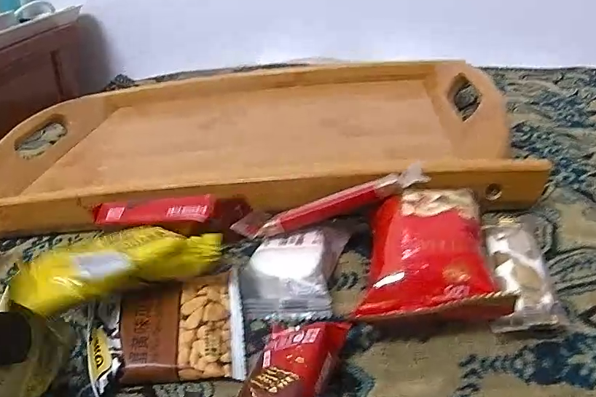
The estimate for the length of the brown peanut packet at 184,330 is 6.5 cm.
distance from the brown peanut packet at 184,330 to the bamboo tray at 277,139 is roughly 19.9 cm
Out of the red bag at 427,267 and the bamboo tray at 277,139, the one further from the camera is the bamboo tray.
